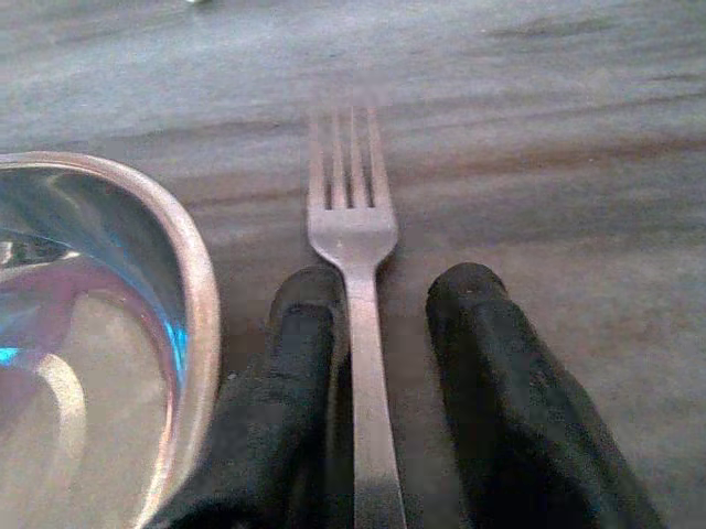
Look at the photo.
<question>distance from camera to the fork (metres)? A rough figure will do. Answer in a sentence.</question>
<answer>In this image, the depth of the fork is roughly 0.11 metres.</answer>
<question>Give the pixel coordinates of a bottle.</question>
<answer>I can't answer that: there isn't a bottle in the photo.</answer>
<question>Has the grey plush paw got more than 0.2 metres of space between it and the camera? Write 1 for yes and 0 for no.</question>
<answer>I can't answer that: there isn't a grey plush paw in the photo.</answer>
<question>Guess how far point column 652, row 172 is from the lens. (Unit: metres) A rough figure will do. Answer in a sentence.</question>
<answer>Seen from the camera, point column 652, row 172 lies at a depth of 0.12 metres.</answer>
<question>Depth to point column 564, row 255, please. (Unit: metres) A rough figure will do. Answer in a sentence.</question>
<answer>The camera is separated from point column 564, row 255 by 0.11 metres.</answer>
